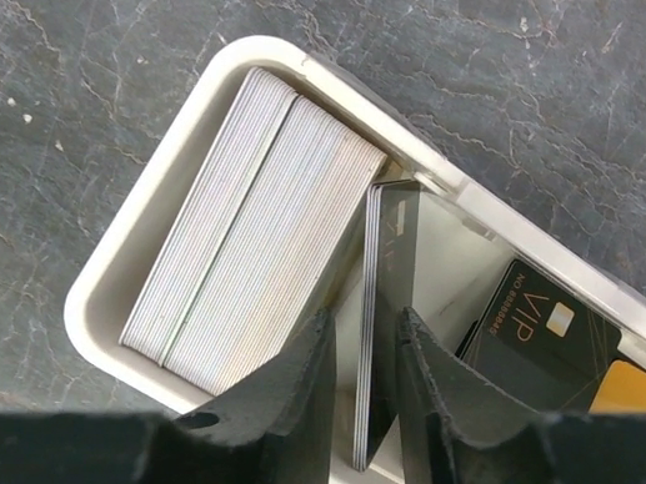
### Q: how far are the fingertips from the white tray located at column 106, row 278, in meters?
0.069 m

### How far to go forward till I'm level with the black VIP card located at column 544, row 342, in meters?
0.020 m

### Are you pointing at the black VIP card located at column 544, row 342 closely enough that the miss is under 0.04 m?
nope

